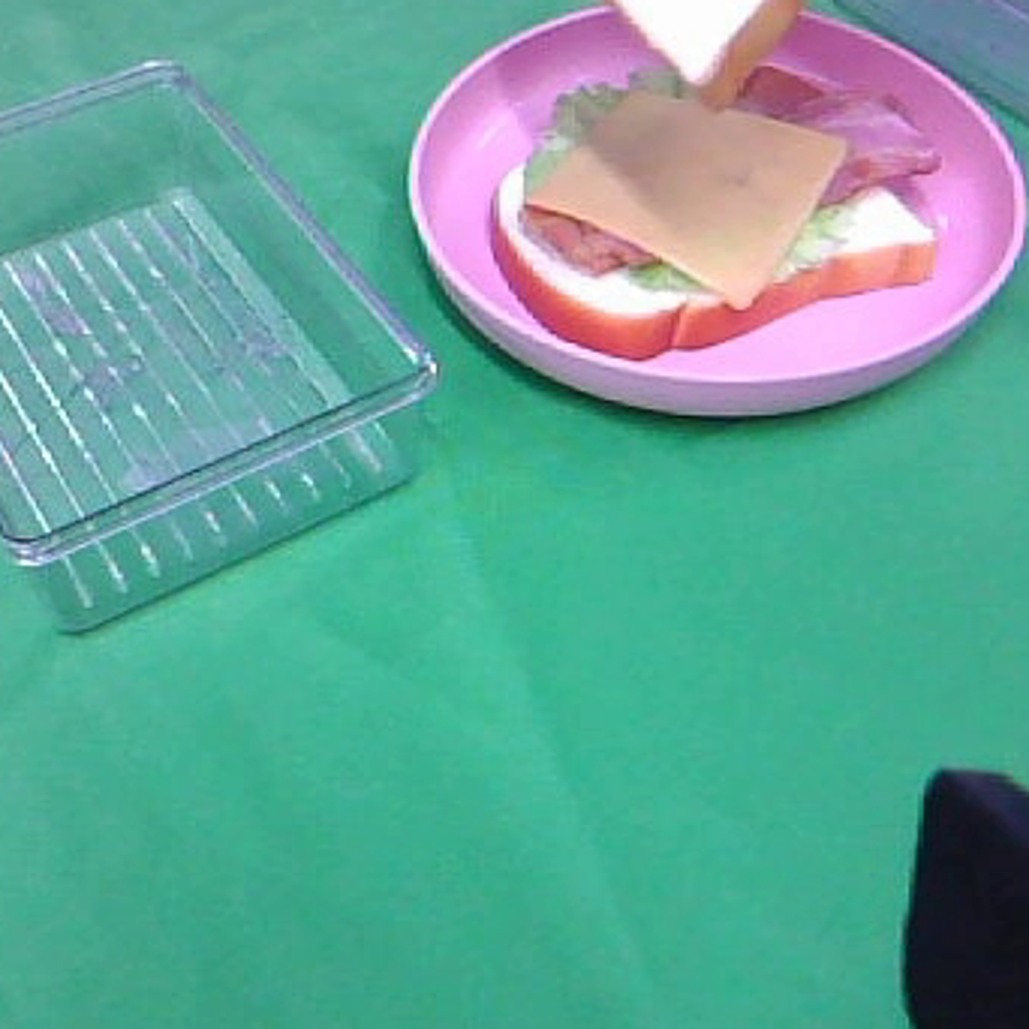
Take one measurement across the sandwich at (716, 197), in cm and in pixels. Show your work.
Physical size ≈ 16.0 cm
Edge pixels: (493, 254), (931, 144)
Apparent size = √((931 − 493)² + (254 − 144)²) = 452 px
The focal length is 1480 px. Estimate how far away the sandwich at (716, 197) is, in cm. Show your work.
Depth = focal length × physical size / apparent size = 1480 × 16.0 / 452 = 52.4 cm
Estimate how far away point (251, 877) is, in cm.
38.4
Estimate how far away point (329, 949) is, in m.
0.372
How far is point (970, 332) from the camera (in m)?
0.506
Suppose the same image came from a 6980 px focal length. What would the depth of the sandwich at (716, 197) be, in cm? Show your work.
Depth = focal length × physical size / apparent size = 6980 × 16.0 / 452 = 247.1 cm
